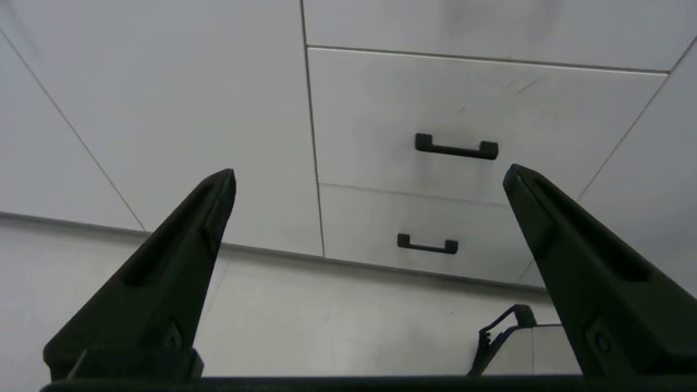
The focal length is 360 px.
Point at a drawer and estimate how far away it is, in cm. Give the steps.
Pixel: (558, 112)
Edge pixels: (314, 118), (617, 141)
Apparent size = √((617 - 314)² + (141 - 118)²) = 304 px
Physical size ≈ 35.1 cm
Depth = focal length × physical size / apparent size = 360 × 35.1 / 304 = 41.6 cm
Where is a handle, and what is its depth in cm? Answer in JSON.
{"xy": [487, 152], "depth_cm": 42.3}
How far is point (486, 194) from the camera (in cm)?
49.4
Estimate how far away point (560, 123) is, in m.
0.397
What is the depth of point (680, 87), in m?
0.350
